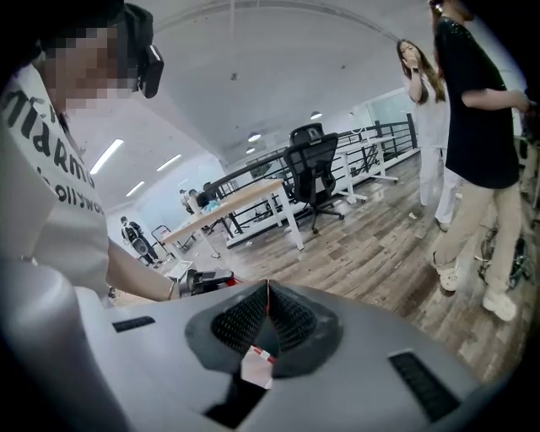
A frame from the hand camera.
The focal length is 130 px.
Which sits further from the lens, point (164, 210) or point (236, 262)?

point (164, 210)

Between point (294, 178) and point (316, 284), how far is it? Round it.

3 feet

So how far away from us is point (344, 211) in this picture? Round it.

5 feet

